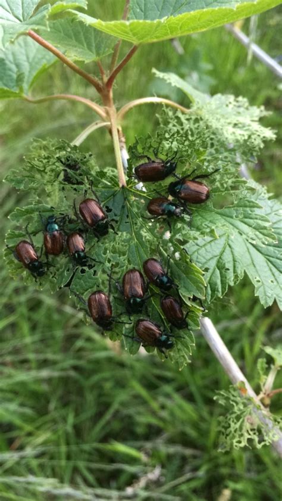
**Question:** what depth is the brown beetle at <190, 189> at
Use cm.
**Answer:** 17.8 centimeters.

